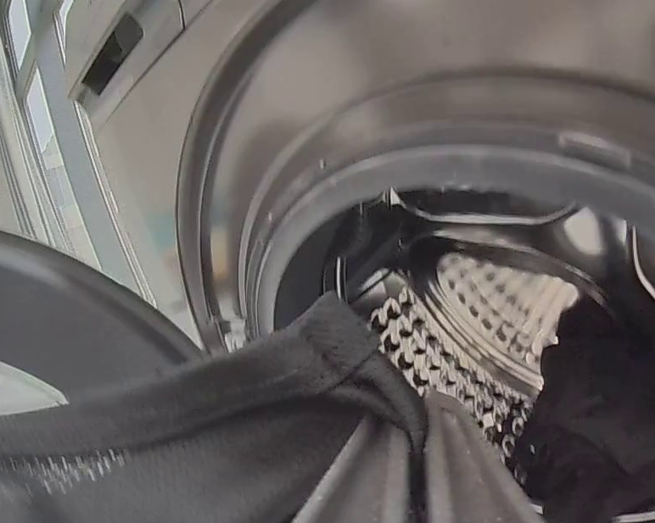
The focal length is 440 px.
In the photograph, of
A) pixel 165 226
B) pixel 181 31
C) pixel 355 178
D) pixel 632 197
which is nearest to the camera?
pixel 632 197

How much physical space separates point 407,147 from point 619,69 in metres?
0.08

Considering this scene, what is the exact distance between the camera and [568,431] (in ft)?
1.17

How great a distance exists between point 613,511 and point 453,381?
10.91 inches

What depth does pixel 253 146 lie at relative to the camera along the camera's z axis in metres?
0.22

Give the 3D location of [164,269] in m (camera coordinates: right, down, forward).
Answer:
(-0.129, 0.009, 0.351)

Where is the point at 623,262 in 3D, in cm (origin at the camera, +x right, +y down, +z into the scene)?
(28.0, 1.2, 36.7)

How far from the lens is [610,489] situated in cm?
27.9

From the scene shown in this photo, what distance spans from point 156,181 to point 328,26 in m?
0.18

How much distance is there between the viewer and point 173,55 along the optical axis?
0.725ft

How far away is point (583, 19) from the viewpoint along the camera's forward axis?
97mm

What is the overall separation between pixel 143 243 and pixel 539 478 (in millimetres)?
392

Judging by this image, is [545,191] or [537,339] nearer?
[545,191]

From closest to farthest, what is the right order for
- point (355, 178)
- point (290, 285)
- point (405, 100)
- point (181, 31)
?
point (405, 100), point (355, 178), point (181, 31), point (290, 285)

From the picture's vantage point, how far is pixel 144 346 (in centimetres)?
29.5

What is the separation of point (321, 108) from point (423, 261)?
0.41 m

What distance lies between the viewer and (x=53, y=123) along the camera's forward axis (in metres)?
2.27

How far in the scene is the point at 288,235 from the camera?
0.727ft

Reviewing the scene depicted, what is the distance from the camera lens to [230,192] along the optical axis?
9.81 inches

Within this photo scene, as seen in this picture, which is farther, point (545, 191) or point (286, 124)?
point (286, 124)

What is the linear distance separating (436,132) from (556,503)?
0.31 m

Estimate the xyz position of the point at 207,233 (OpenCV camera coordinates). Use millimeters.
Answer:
(-76, -16, 282)

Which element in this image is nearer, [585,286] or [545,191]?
[545,191]
